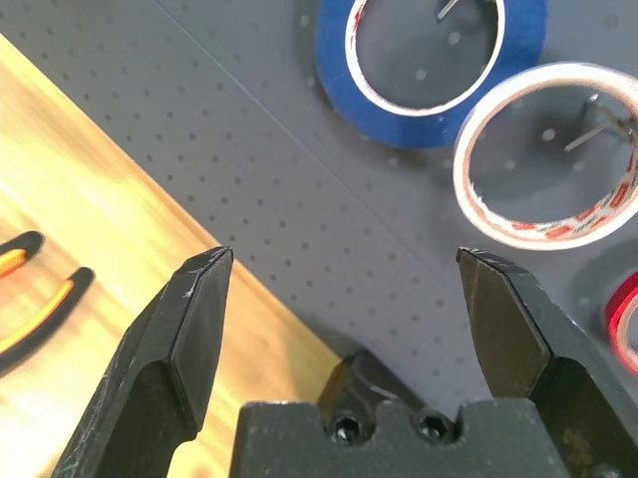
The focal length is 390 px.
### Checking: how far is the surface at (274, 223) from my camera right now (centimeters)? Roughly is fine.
31

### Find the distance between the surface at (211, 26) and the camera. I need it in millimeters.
260

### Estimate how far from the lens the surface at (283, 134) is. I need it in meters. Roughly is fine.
0.27

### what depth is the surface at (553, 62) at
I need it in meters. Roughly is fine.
0.20

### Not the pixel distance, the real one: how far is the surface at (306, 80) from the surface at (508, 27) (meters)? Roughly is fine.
0.12

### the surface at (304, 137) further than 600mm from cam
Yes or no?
no

